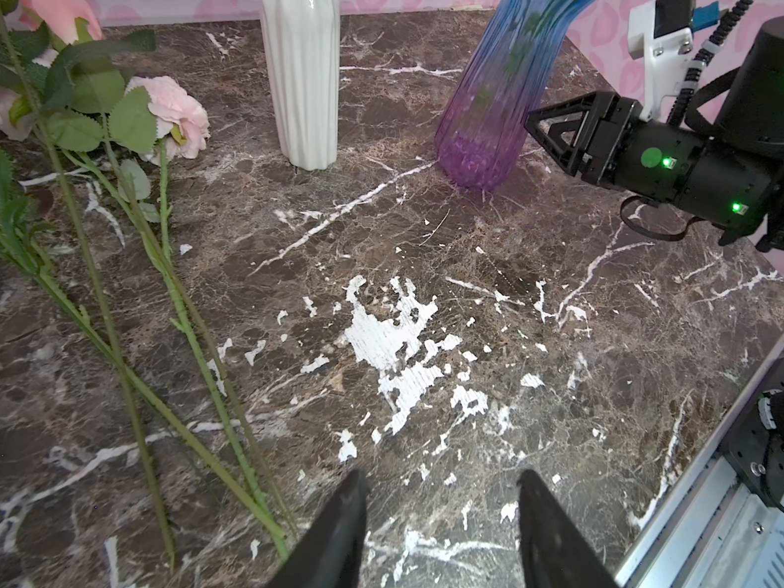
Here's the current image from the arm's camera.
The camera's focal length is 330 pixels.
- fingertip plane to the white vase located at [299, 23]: 23.7 centimetres
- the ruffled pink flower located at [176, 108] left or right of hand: Left
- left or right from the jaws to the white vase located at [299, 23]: Left
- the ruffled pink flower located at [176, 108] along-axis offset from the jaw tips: 28.2 centimetres
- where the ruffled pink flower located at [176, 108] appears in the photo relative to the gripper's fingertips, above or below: Above
